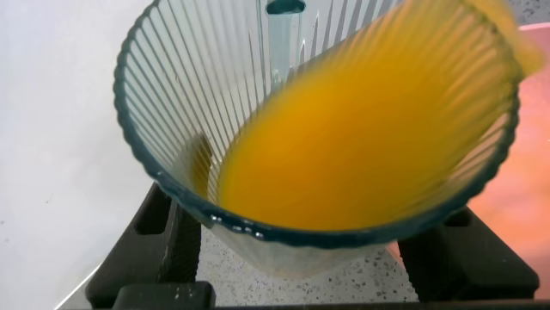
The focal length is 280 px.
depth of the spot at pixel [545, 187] 16.3 centimeters
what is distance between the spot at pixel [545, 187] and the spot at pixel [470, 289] 15.4 centimeters
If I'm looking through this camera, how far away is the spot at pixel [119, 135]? 30.7 centimeters
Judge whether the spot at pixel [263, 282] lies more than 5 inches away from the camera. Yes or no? yes
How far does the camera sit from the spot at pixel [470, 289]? 6.4 centimeters
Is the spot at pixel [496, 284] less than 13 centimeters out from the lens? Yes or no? yes
